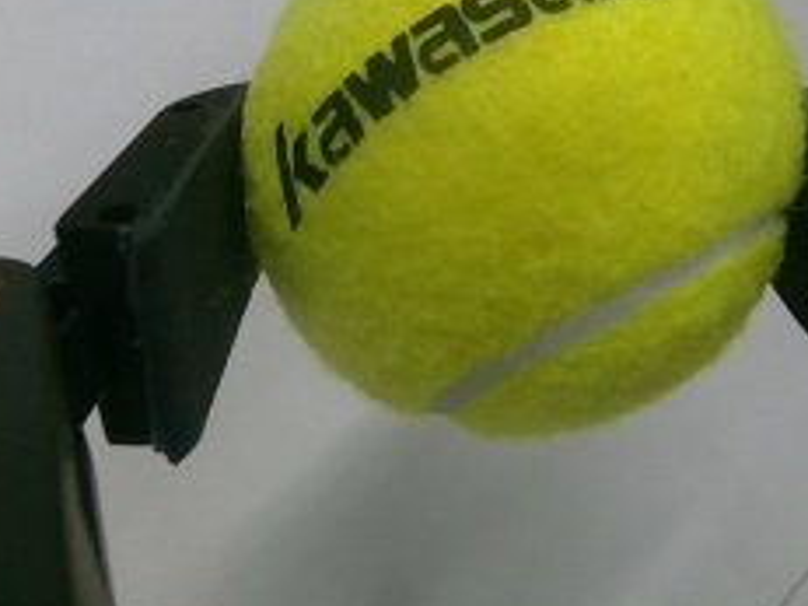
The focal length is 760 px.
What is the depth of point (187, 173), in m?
0.08
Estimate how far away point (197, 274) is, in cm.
8.1
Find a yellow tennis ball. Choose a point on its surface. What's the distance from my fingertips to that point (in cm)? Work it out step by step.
Where the fingertips would meet: at (495, 170), depth ≈ 10.8 cm
Yellow tennis ball: at (526, 152), depth ≈ 6.0 cm
Forward = object depth − fingertip depth = 6.0 − 10.8 = -4.8 cm
Right of the fingertips ≈ 0.0 cm
Down from the fingertips ≈ 0.1 cm
Distance = √(forward² + right² + down²) = √((-4.8)² + 0.0² + 0.1²) = 4.8 cm
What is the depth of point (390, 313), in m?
0.07
